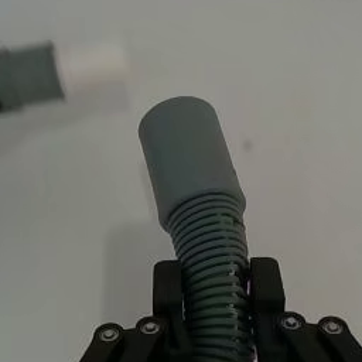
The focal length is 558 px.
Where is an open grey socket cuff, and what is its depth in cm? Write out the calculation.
Pixel: (188, 152)
Opposite edges: (148, 172), (228, 148)
Apparent span = √((228 - 148)² + (172 - 148)²) = 84 px
Physical span ≈ 2.8 cm
Depth = focal length · physical span / apparent span = 558 · 2.8 / 84 = 18.6 cm
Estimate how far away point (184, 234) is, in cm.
17.5
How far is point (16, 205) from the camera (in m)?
0.229
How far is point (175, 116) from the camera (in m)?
0.190
